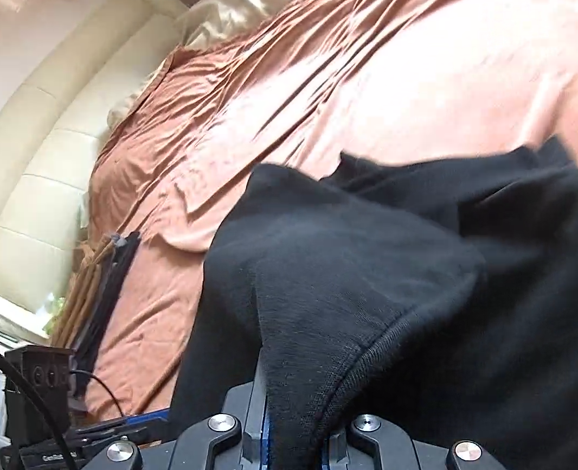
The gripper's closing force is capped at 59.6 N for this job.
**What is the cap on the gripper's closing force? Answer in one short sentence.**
The closing force is capped at 59.6 N.

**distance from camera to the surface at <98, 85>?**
1183 millimeters

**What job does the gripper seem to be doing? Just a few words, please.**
Handling or folding black fabric

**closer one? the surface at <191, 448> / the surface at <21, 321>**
The surface at <191, 448>

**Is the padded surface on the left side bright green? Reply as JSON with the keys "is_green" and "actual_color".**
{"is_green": false, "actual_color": "cream"}

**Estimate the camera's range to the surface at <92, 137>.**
1114 millimeters

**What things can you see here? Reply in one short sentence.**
I can see black fabric, a shiny pinkish sheet, a cream padded surface, a folded stack of brown and dark cloth, and part of a gripper.

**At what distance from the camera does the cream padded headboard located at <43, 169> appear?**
954 millimeters

